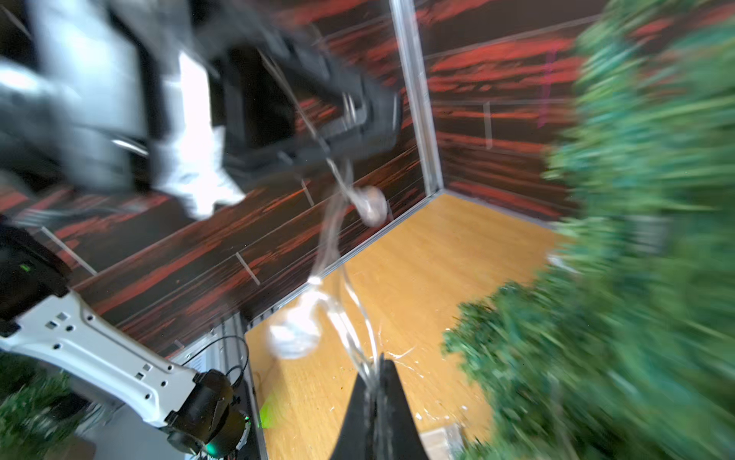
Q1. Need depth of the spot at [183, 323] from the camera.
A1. about 654 mm

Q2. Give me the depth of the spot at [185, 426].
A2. about 348 mm

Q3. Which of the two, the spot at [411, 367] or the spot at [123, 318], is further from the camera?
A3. the spot at [123, 318]

